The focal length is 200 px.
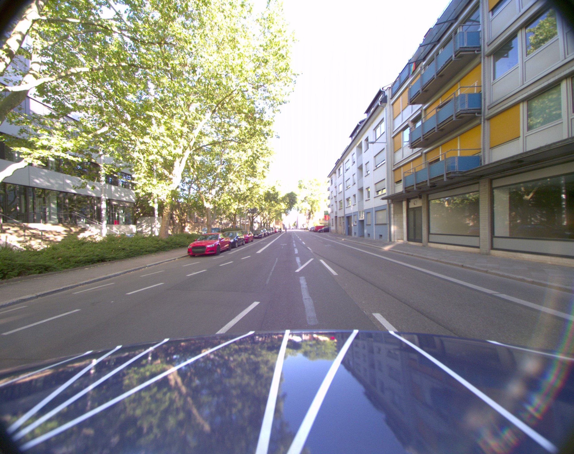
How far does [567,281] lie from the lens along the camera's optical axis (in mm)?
5415

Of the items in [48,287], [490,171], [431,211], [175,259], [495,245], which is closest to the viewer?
[48,287]

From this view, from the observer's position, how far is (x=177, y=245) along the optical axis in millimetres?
15506

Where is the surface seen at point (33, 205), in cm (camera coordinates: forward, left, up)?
(1786, 2256, 210)

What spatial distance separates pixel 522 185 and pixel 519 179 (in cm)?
23

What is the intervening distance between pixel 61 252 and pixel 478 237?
732 inches

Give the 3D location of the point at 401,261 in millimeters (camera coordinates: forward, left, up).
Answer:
(9764, -5488, -1535)

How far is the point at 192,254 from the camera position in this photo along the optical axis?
1176 centimetres

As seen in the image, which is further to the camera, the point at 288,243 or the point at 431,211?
the point at 288,243

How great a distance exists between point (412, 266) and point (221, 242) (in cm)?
1087

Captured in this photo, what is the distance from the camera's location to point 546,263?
6.92m

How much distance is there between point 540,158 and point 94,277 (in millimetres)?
15650

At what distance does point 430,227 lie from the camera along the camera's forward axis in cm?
1265

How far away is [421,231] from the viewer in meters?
13.5

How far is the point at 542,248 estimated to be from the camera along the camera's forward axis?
707cm

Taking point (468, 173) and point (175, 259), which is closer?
point (468, 173)

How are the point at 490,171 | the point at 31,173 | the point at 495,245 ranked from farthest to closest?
the point at 31,173
the point at 495,245
the point at 490,171

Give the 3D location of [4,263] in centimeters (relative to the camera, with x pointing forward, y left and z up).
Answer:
(624, 878, -105)

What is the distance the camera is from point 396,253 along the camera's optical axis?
12253mm

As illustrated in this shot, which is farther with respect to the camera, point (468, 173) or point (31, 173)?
point (31, 173)

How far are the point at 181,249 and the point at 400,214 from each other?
713 inches

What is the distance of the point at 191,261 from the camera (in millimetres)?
11503

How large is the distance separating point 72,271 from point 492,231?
17567 mm
